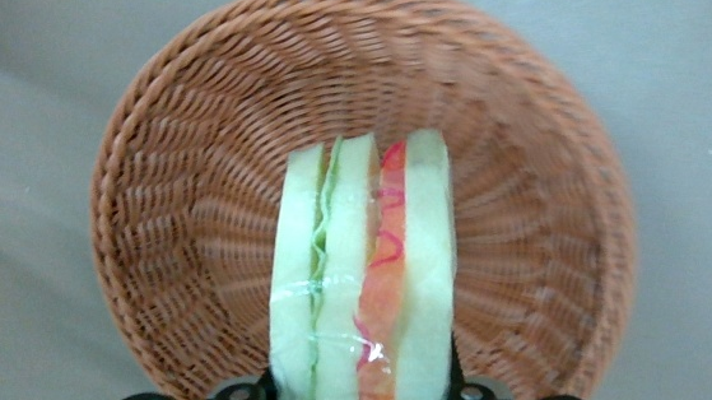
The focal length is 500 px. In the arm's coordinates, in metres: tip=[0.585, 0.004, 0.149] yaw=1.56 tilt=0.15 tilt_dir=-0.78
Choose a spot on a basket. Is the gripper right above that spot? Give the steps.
Basket: at (303, 64)
Going straight down, the gripper lands at: (414, 212)
Error right in the picture ≈ -0.059 m
Error up in the picture ≈ 0.089 m
Picture right, in the arm's axes = (cos(yaw), sin(yaw)) = (cos(1.56), sin(1.56)) = (0.011, 1.000)
Picture up, in the arm's axes = (-sin(yaw), cos(yaw)) = (-1.000, 0.011)
Move = error right × picture right + error up × picture up = -0.059 × (0.011, 1.000) + 0.089 × (-1.000, 0.011) = (-0.090, -0.058) m
New position = tip + move = (0.585, 0.004) + (-0.090, -0.058) = (0.495, -0.054) m
Length of the move = √((-0.090)² + (-0.058)²) = 0.107 m
Lined up (within 0.02 m)? 0.107 ≥ 0.02, so no
